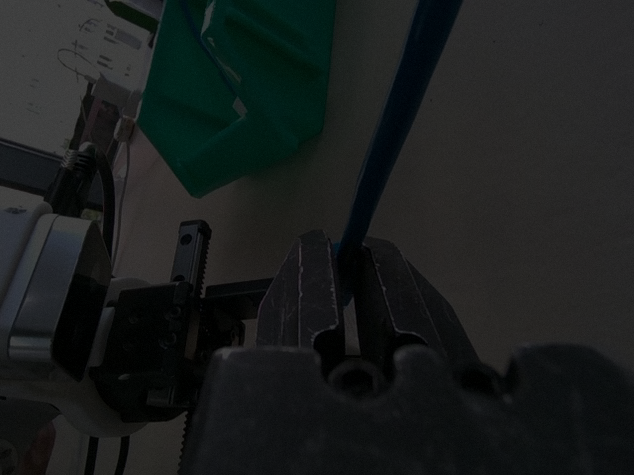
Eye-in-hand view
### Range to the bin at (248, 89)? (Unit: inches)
About 7.2 inches.

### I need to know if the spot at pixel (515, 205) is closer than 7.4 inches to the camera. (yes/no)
Yes.

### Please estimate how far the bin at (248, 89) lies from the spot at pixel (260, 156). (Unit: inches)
About 1.5 inches.

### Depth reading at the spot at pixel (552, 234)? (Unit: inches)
About 4.5 inches.

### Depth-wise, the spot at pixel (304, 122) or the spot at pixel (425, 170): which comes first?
The spot at pixel (425, 170).

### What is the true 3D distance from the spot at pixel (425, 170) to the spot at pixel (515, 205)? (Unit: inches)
About 1.6 inches.

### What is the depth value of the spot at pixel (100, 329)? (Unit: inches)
About 5.7 inches.

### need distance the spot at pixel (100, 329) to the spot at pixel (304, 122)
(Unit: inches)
About 5.4 inches.

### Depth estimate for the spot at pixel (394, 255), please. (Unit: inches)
About 3.4 inches.

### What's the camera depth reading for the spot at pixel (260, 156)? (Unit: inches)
About 8.2 inches.

